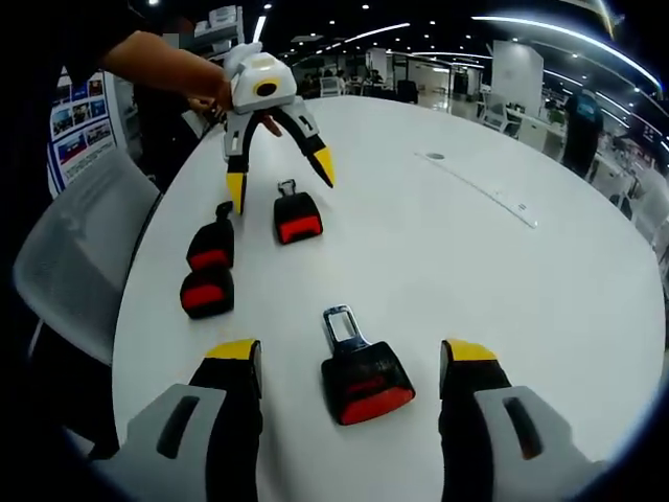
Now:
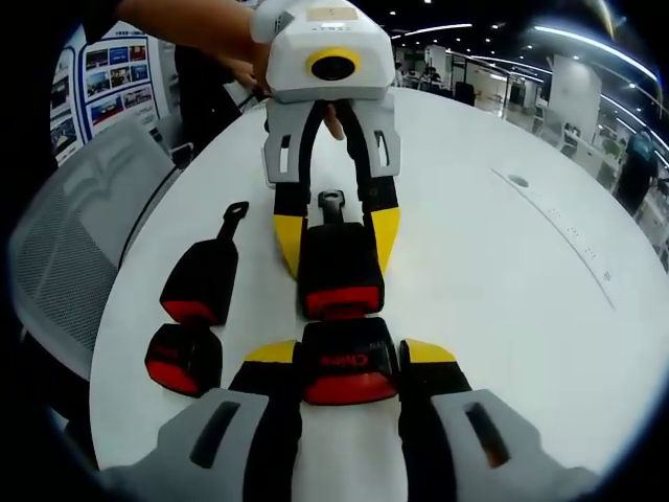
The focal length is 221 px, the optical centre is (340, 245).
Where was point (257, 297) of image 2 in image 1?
[250, 250]
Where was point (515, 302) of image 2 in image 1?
[426, 226]
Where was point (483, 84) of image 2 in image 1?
[426, 78]
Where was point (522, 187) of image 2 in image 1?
[437, 160]
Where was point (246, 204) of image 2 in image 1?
[230, 202]
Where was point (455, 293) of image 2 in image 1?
[377, 226]
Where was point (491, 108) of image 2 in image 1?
[436, 100]
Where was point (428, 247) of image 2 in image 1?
[357, 205]
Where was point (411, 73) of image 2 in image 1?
[353, 79]
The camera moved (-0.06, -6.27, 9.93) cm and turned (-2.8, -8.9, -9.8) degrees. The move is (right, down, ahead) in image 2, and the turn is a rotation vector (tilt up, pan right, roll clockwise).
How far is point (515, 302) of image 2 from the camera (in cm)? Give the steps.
In image 1: (426, 226)
Lens distortion: too large to triangulate
Depth by eye ≈ 14.1 cm
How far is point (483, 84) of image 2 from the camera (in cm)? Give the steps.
In image 1: (426, 78)
Lens distortion: too large to triangulate
Depth by eye ≈ 314.6 cm
